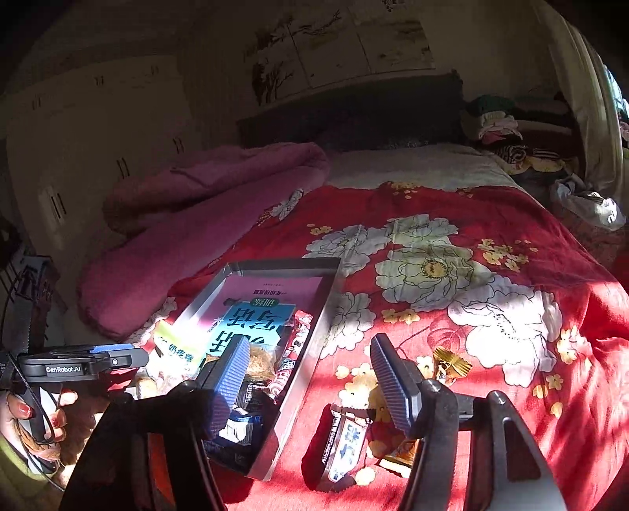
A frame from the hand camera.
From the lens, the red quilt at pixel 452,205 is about 46.8 cm away.
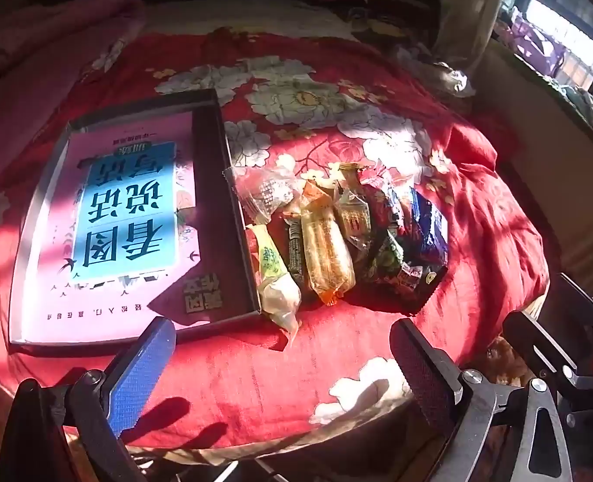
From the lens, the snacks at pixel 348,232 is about 22.1 cm away.
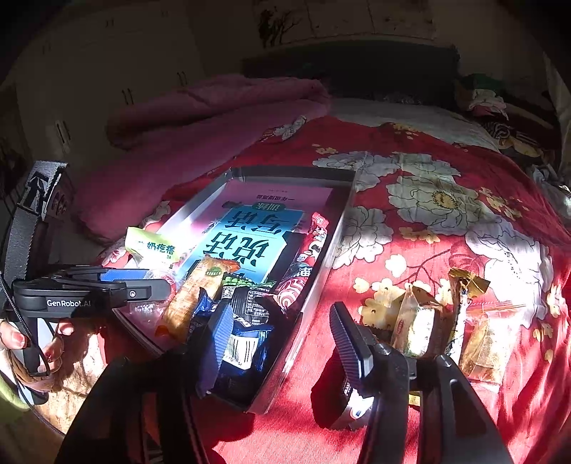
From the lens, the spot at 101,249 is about 35.4 cm away.
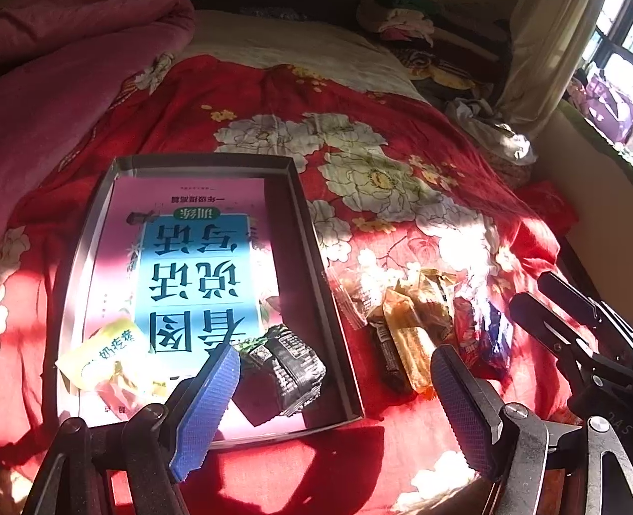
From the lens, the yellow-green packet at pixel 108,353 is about 18.2 cm away.
